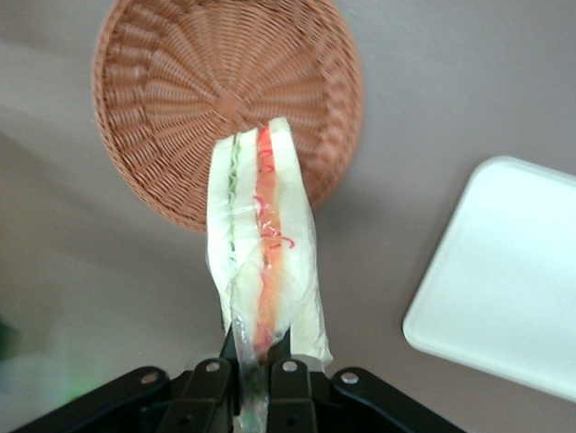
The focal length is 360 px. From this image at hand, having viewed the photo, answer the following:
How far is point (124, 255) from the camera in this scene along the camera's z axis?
1.688ft

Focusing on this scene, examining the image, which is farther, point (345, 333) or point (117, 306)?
point (117, 306)

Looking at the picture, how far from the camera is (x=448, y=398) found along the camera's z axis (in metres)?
0.507

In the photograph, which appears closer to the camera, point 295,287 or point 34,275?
point 295,287

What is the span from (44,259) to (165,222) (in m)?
0.212

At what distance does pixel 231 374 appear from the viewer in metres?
0.117

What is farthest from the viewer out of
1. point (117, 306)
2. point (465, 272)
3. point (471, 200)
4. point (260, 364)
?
point (117, 306)

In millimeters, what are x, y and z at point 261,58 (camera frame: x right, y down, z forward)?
(-29, -172, 394)

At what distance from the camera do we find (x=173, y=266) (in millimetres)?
508

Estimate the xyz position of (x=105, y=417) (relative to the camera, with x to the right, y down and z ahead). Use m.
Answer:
(-0.047, 0.052, 0.092)

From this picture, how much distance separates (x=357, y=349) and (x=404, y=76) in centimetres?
36.1

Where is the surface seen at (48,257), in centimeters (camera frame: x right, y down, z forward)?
(-35.9, 6.2, 53.5)

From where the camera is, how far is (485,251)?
0.435 m

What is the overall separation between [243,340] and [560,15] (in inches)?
17.23

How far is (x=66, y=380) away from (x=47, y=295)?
0.166 m

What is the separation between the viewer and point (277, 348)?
0.428 ft

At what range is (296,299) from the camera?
14.0 cm

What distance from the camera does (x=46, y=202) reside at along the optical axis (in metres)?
0.507

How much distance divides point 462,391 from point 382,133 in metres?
0.381

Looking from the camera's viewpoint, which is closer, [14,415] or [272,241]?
[272,241]

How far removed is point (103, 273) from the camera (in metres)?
0.529

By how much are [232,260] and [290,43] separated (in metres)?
0.309

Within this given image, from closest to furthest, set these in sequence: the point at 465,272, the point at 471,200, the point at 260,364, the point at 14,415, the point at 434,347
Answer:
the point at 260,364, the point at 471,200, the point at 465,272, the point at 434,347, the point at 14,415
